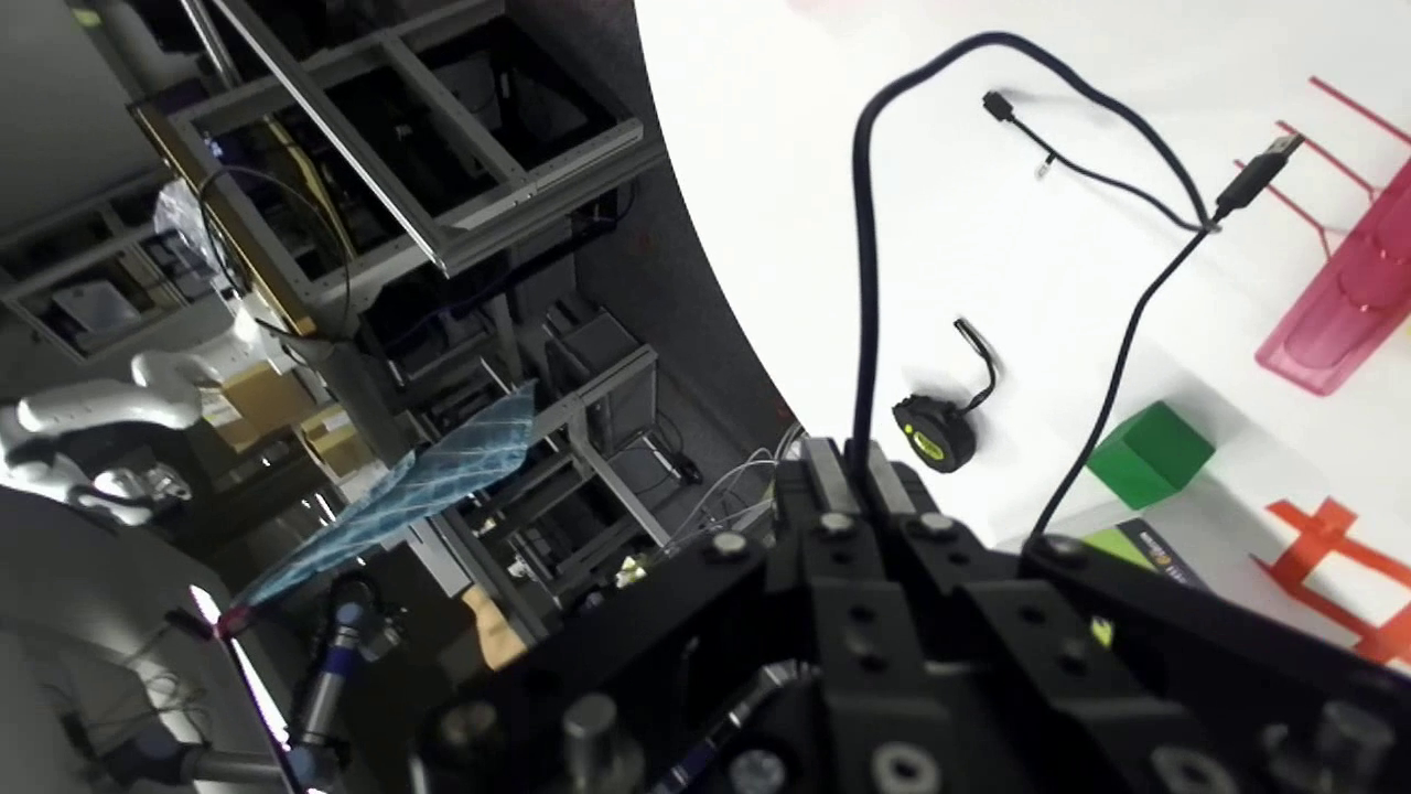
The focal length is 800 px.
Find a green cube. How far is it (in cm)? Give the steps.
Location: (1150, 455)
Opposite edges: (1114, 493), (1186, 421)
Size in pixels = sqrt((1186 - 1114)^2 + (493 - 421)^2) = 102 px
Physical size: about 7.2 cm
Distance from the camera = focal length * physical size / size in pixels = 800 * 7.2 / 102 = 56.5 cm
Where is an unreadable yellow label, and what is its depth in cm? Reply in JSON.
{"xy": [928, 444], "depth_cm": 82.2}
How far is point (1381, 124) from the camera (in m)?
0.384
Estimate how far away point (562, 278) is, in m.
5.107
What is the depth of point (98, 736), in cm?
407.9
